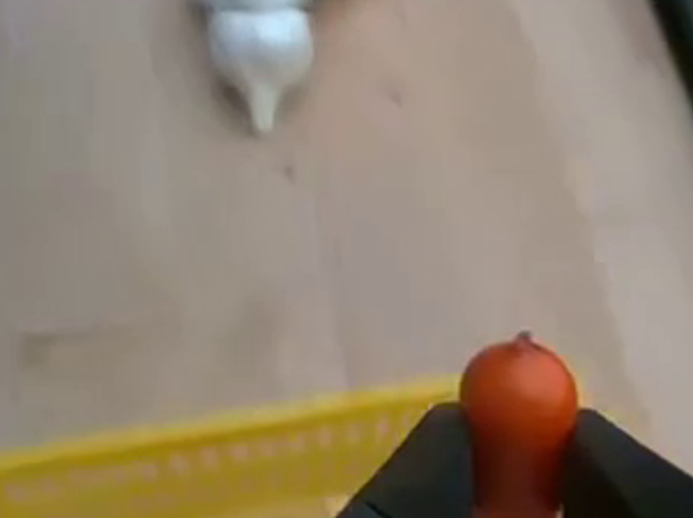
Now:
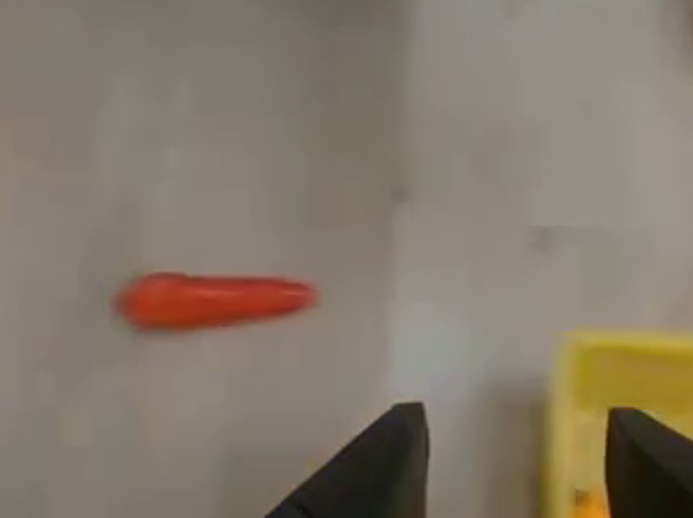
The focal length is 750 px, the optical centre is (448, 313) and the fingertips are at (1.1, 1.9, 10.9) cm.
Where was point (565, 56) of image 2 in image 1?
[45, 140]
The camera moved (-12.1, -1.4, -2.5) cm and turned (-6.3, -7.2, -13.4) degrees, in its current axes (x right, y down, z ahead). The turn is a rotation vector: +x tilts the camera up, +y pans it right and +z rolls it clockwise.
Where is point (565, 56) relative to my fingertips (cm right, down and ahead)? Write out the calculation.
In image 1: (45, 140)
Lens distortion: small
Without the rotation = (45, 140) rotated by (6.3, 7.2, 13.4) degrees = (205, -15)
Parallax in x = 205 - 565 = -360 px
Pixels from centre = 205 - 448 = -243 px
Depth = (focal length * move right - pixels from centre * move ahead) / parallax = (750 * (-12.1) - (-243) * (-2.5)) / (-360) = (-9075 - 607.5) / (-360) = -9682.5 / (-360) = 26.9 cm
Right of the camera = (x - centre x) * depth / focal length = (565 - 448) * 26.9 / 750 = 4.2 cm
Down from the camera = (y - centre y) * depth / focal length = (56 - 313) * 26.9 / 750 = -9.2 cm
Offset = (right, down, depth) - fingertips = (4.2, -9.2, 26.9) - (1.1, 1.9, 10.9) = (3.1, -11.1, 16.0) cm
Between the fingers? no
